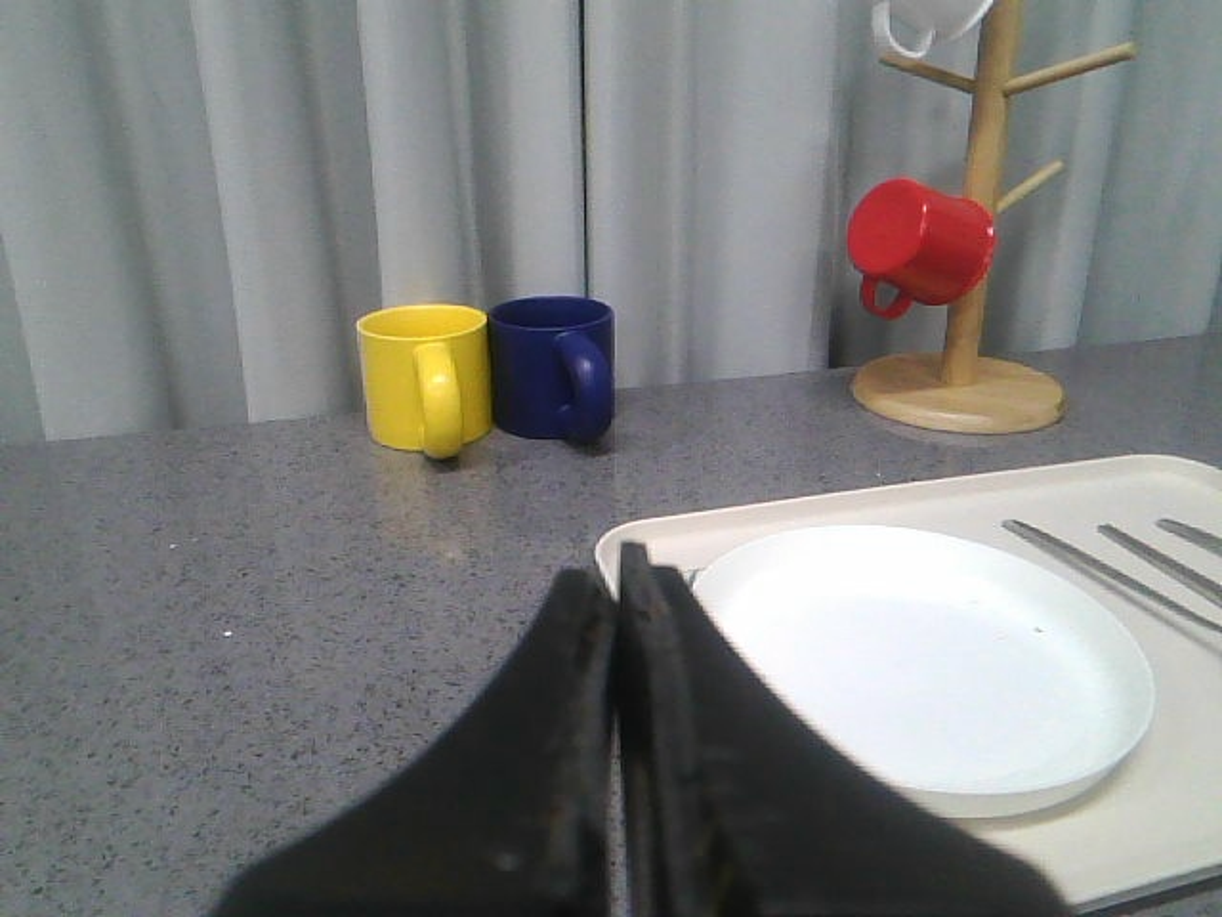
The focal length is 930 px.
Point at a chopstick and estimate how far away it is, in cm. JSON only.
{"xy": [1072, 554], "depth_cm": 48.7}
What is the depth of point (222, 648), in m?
0.427
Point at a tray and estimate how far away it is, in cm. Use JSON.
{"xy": [1142, 835], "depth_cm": 31.8}
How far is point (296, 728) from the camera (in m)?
0.376
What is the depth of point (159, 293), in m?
0.676
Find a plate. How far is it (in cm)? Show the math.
Pixel: (957, 667)
Edges: (753, 541), (1111, 767)
Apparent span = √((1111 − 753)² + (767 − 541)²) = 423 px
Physical span ≈ 18.0 cm
Distance from the camera = focal length × physical span ÷ apparent span = 930 × 18.0 ÷ 423 = 39.6 cm
